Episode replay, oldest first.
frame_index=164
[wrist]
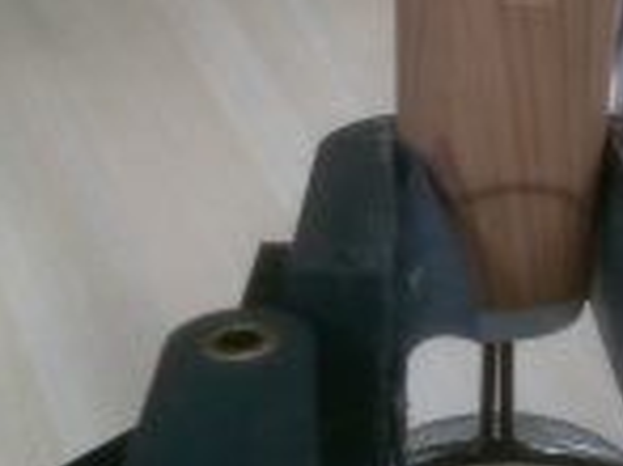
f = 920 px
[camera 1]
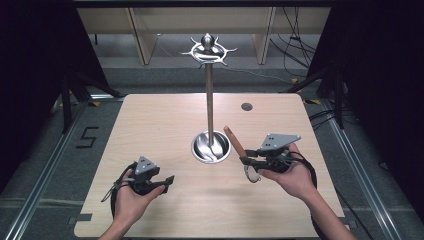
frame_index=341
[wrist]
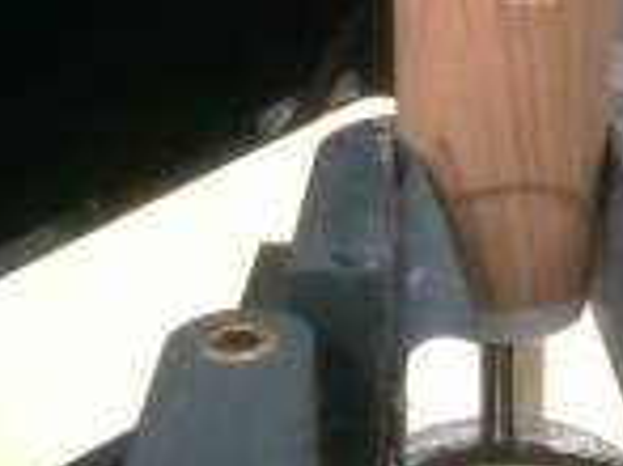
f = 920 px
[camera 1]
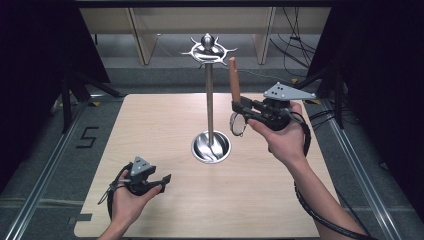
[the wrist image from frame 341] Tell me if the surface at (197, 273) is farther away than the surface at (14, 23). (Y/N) N
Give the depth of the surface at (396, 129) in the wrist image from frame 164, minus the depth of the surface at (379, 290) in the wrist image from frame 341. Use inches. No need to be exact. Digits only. 1
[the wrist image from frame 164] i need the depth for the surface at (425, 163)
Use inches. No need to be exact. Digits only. 4
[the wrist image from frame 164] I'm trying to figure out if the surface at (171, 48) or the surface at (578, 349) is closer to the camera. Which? surface at (578, 349)
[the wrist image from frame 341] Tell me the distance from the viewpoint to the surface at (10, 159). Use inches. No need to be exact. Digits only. 51
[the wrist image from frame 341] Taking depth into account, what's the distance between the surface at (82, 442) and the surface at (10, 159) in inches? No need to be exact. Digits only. 34
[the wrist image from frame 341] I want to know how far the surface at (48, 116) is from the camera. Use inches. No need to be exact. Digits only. 51
